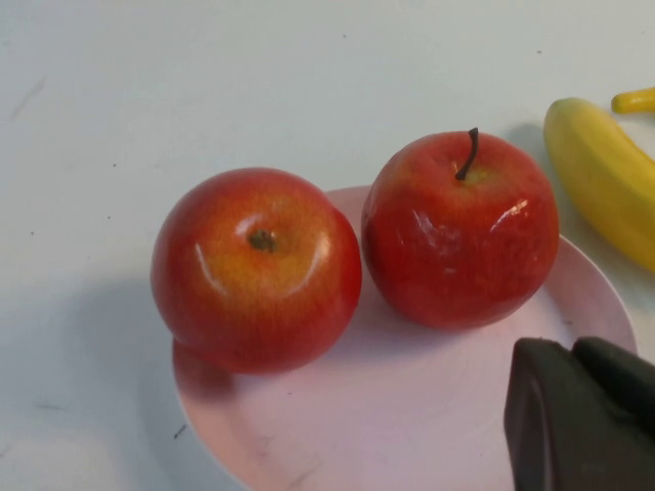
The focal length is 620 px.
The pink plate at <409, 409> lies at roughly 209 mm from the camera.
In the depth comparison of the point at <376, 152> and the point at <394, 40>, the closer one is the point at <376, 152>.
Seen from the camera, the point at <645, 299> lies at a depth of 245 mm.
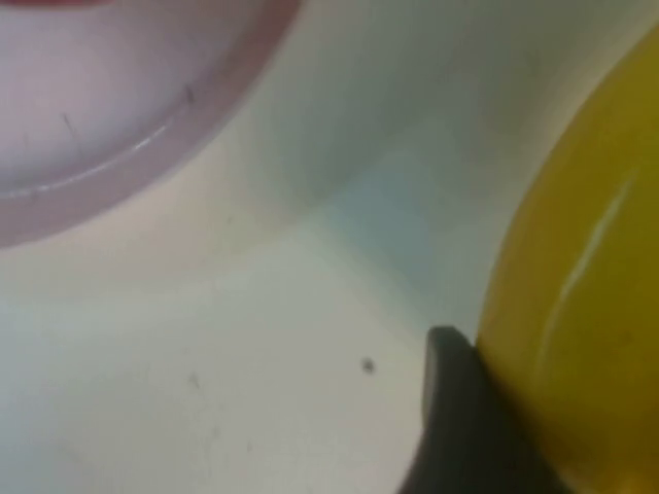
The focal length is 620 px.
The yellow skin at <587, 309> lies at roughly 85 mm from the camera.
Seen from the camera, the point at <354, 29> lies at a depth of 157 mm.
